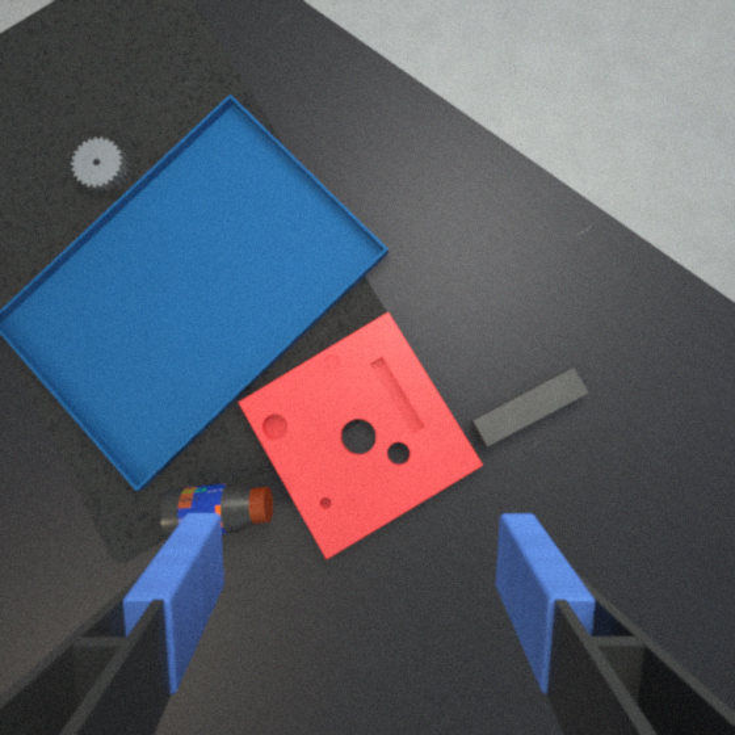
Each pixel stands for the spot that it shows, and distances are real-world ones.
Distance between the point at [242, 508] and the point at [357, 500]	3.9 in
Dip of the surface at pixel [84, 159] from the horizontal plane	0 deg
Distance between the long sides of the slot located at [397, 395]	0.5 in
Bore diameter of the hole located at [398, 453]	0.8 in
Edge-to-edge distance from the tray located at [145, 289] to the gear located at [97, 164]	0.7 in
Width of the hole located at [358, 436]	1.3 in
